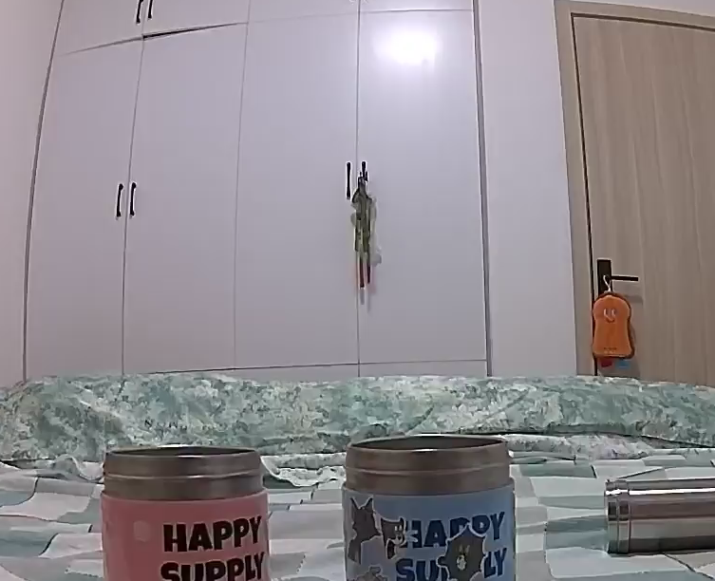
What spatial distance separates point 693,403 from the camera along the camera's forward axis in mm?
1196

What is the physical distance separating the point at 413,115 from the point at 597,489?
6.314ft

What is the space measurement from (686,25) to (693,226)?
0.883 metres

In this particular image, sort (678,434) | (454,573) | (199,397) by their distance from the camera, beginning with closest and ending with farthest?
1. (454,573)
2. (678,434)
3. (199,397)

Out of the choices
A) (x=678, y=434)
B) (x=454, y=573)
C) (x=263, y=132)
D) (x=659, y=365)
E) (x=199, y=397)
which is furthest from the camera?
(x=263, y=132)

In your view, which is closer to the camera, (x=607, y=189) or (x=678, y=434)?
(x=678, y=434)

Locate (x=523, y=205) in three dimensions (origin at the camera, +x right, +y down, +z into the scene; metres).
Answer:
(0.577, -0.310, 2.461)

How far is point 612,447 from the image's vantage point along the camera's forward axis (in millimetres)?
1079

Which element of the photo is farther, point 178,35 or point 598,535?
point 178,35

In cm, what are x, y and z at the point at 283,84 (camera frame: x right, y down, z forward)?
(-29.5, -79.0, 262.2)

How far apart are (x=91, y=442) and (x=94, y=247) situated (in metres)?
1.515

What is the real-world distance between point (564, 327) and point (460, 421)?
1321 millimetres

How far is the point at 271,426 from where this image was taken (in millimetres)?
1260

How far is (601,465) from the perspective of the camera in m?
0.989

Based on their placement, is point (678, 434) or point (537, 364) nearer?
point (678, 434)

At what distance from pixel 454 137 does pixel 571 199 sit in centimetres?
47.5

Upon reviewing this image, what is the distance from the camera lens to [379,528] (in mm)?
296

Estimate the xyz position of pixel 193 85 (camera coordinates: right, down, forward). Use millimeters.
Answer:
(-653, -812, 2661)

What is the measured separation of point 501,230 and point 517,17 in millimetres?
887

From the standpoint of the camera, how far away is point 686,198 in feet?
7.924

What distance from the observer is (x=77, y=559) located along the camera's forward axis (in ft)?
1.808

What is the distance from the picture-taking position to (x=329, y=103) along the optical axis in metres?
2.591

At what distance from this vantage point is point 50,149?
2.691 meters
